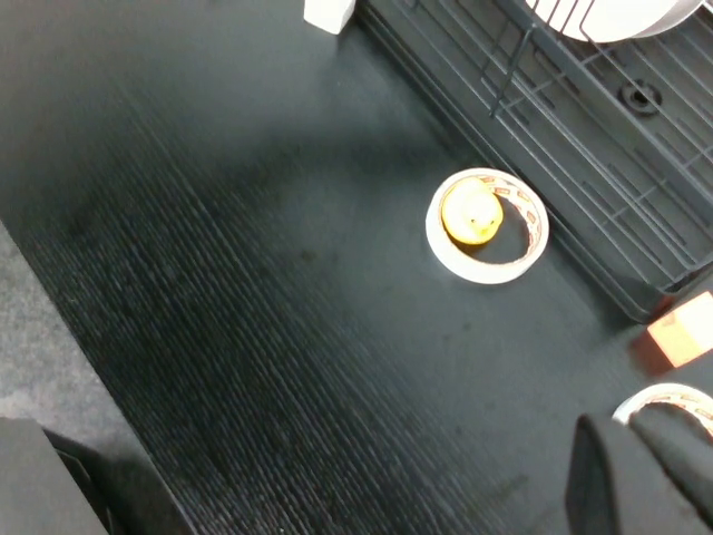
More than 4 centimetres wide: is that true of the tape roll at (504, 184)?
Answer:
yep
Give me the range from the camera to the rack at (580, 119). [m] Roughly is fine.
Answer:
around 0.58 metres
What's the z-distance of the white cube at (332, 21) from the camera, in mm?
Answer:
around 583 millimetres
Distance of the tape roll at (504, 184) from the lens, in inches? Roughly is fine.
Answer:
around 21 inches
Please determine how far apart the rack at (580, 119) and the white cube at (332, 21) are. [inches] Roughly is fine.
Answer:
around 9 inches
